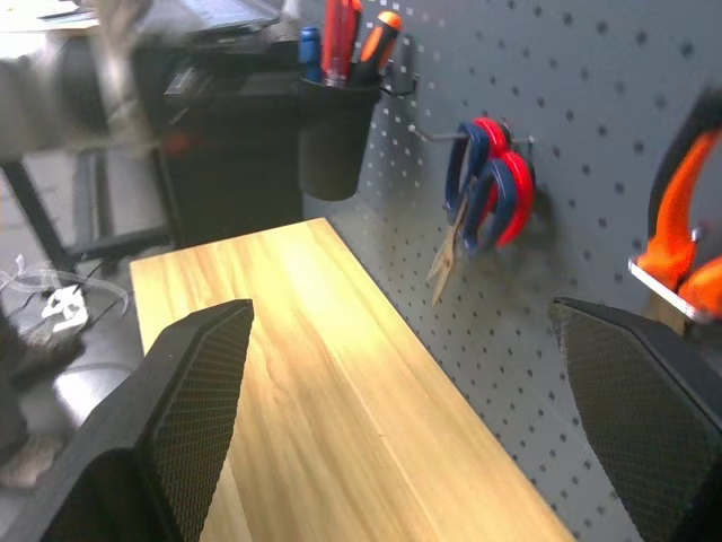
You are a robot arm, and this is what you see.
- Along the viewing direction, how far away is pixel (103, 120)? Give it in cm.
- 22.5 centimetres.
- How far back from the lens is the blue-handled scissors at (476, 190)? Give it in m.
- 0.275 metres.
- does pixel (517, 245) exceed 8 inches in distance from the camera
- Yes.
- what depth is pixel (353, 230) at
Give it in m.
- 0.616 metres.
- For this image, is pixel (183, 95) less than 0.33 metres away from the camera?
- Yes.
